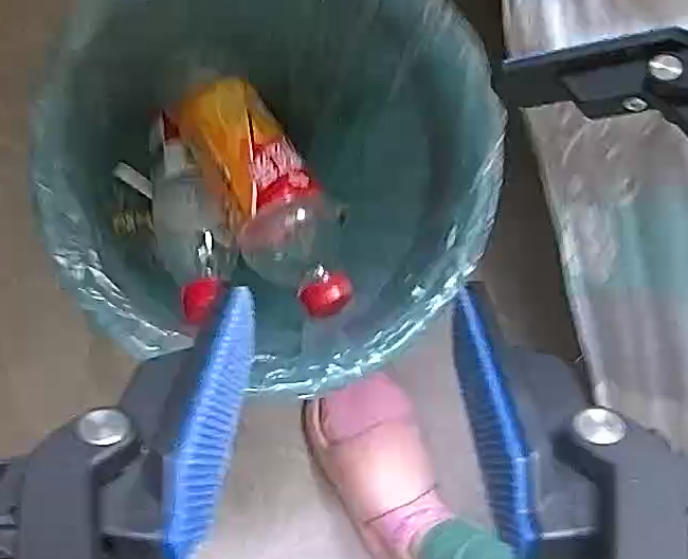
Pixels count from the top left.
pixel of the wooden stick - No wooden stick in this image.
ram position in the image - Not in this picture.
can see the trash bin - Yep.
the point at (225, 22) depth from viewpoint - 14.2 inches.
